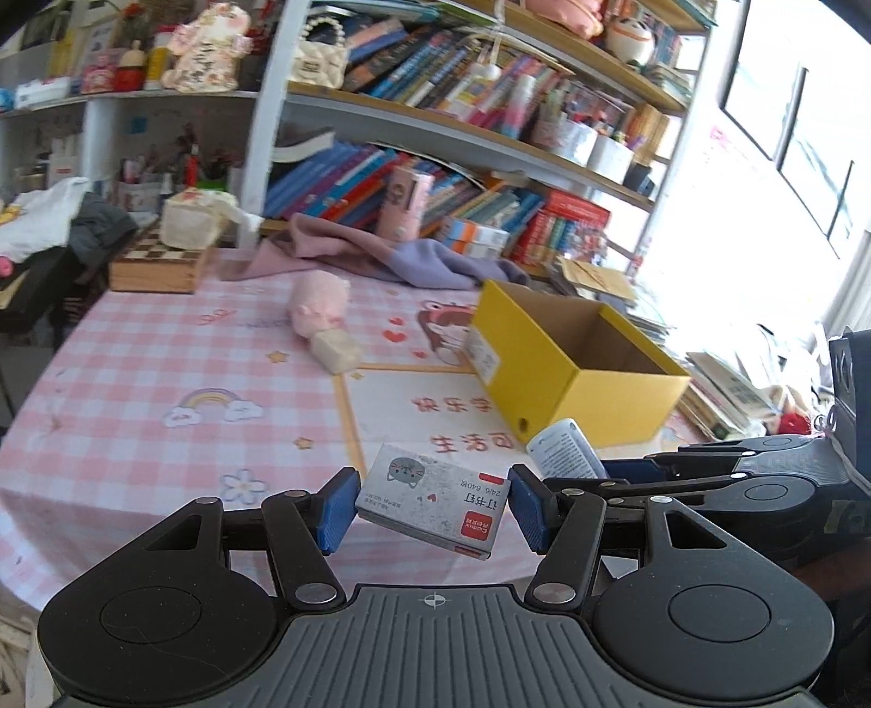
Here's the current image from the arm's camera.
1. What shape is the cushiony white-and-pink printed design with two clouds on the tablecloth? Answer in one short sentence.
It is an arch, like a rainbow.
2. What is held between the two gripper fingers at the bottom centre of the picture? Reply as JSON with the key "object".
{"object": "small box of staples"}
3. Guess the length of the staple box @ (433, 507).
50 mm.
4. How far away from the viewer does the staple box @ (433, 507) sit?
138 mm.
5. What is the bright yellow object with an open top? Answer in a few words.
An open cardboard box
